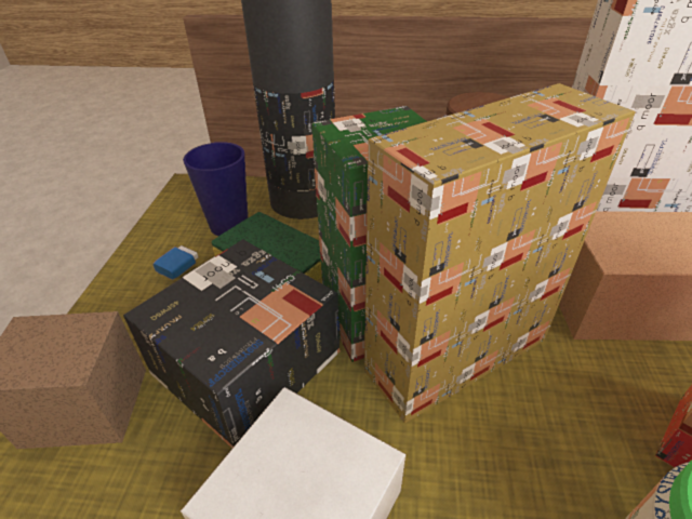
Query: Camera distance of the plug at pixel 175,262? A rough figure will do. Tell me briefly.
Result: Close to 49 cm.
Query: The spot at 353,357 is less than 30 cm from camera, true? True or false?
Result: false
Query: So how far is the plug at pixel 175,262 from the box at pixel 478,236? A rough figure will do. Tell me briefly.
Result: Best guess: 34 cm.
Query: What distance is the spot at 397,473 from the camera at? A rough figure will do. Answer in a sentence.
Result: It's about 28 cm away.
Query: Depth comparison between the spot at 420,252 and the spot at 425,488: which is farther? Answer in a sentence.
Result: The spot at 425,488 is further away.
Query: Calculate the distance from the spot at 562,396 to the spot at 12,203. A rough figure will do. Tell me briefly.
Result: 255 cm
